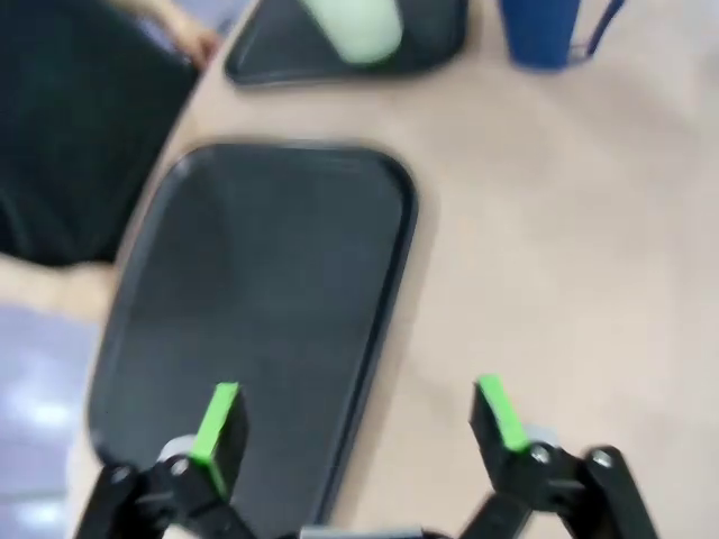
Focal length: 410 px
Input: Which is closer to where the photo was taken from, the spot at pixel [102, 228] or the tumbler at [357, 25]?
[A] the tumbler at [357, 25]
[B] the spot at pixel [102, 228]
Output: A
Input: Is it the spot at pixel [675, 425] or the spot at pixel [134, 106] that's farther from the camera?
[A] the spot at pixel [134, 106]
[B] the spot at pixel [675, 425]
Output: A
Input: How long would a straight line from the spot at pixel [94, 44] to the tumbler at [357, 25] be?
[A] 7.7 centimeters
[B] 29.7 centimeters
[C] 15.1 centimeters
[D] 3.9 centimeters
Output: B
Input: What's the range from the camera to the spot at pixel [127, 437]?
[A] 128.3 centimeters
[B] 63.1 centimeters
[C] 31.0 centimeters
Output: C
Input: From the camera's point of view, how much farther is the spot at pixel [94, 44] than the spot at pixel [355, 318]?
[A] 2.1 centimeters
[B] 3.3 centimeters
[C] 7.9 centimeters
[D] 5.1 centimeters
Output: D
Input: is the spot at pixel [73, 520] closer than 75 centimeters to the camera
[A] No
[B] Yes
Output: B
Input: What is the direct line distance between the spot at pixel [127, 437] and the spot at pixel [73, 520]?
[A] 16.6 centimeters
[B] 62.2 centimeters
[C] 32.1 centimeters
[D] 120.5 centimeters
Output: A
